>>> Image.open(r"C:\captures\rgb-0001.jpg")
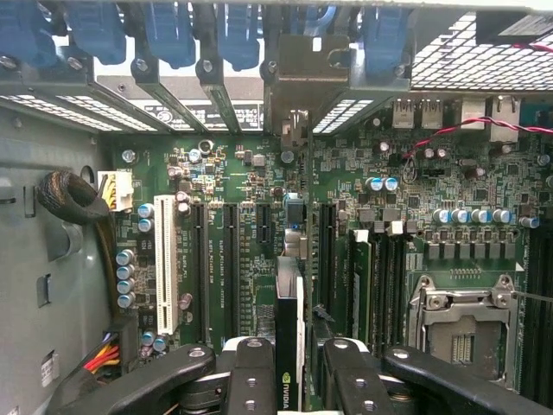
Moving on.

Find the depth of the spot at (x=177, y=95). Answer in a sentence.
Measured from the camera, the spot at (x=177, y=95) is 5.0 inches away.

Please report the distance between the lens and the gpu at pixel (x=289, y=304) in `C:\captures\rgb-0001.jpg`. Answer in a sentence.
Relative to the camera, the gpu at pixel (x=289, y=304) in `C:\captures\rgb-0001.jpg` sits at a depth of 4.6 inches.

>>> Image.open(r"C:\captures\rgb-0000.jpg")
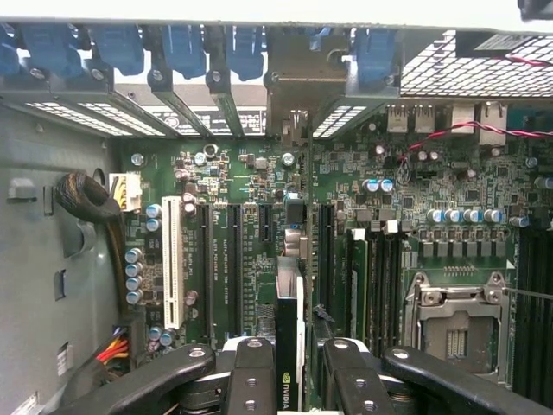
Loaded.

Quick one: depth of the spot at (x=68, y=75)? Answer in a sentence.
The picture puts the spot at (x=68, y=75) at a depth of 4.4 inches.

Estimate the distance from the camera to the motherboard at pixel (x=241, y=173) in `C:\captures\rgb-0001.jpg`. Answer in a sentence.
The z-distance from the camera to the motherboard at pixel (x=241, y=173) in `C:\captures\rgb-0001.jpg` is 8.6 inches.

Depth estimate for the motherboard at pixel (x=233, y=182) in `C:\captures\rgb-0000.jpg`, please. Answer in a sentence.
The distance from the camera to the motherboard at pixel (x=233, y=182) in `C:\captures\rgb-0000.jpg` is 9.0 inches.

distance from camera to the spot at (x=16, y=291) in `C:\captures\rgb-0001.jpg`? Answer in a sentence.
The range from the camera to the spot at (x=16, y=291) in `C:\captures\rgb-0001.jpg` is 5.6 inches.

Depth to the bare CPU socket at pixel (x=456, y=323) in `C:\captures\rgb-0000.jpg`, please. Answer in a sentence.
As far as I can tell, the bare CPU socket at pixel (x=456, y=323) in `C:\captures\rgb-0000.jpg` is 9.4 inches from the camera.

